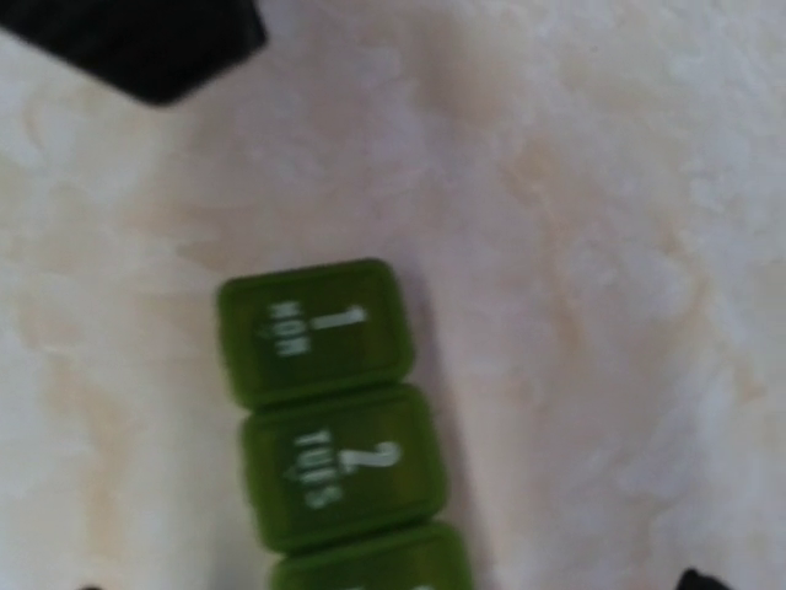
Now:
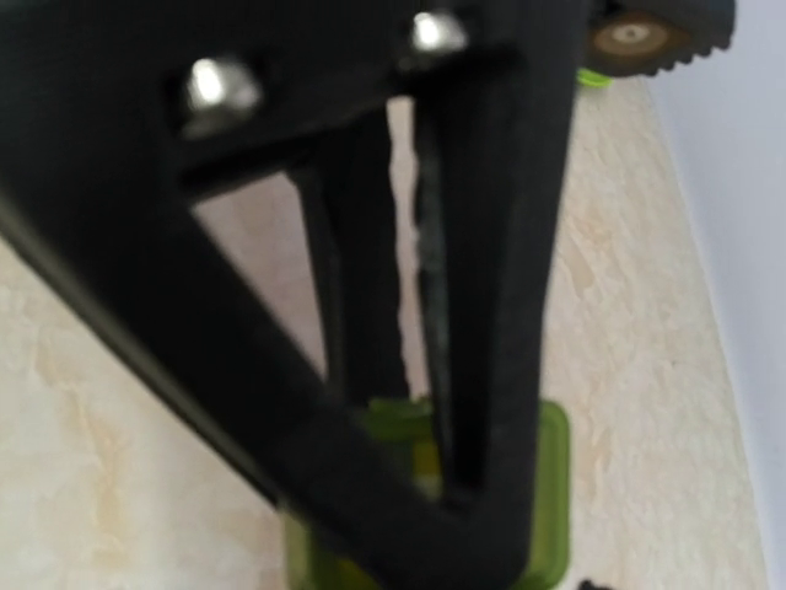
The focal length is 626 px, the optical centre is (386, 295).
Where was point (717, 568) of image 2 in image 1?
out of view
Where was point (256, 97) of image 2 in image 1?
out of view
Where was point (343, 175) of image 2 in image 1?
out of view
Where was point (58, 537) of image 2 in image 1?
[32, 555]
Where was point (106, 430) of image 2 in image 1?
[106, 408]
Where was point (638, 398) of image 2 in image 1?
out of view
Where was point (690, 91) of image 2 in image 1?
out of view
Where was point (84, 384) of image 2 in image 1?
[79, 344]
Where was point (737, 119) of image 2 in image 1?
out of view
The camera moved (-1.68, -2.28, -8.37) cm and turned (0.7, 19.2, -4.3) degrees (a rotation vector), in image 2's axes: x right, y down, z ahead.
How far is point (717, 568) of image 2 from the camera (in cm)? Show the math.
In image 1: out of view, so can't triangulate
Depth ≈ 37.9 cm
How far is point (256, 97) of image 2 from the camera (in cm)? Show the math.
In image 1: out of view, so can't triangulate
Depth ≈ 4.6 cm
